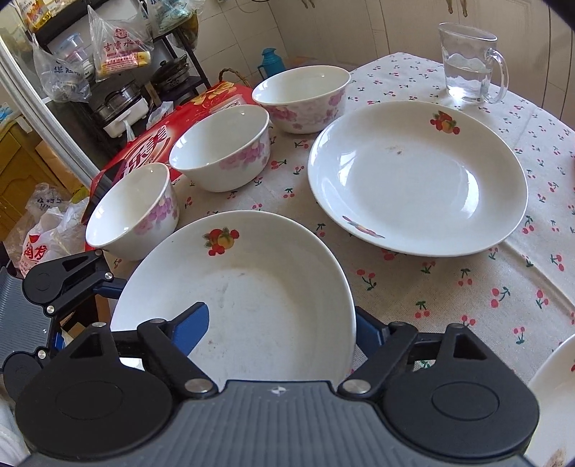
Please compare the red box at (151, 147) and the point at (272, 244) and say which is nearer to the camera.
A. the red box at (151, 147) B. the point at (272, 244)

B

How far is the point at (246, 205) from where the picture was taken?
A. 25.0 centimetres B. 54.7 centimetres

A

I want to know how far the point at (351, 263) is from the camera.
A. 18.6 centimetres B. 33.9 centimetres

A

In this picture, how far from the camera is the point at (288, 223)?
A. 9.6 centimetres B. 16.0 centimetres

B

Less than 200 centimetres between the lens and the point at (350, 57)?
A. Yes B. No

A

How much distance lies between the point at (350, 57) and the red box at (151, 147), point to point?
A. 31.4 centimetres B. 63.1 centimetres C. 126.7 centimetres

C

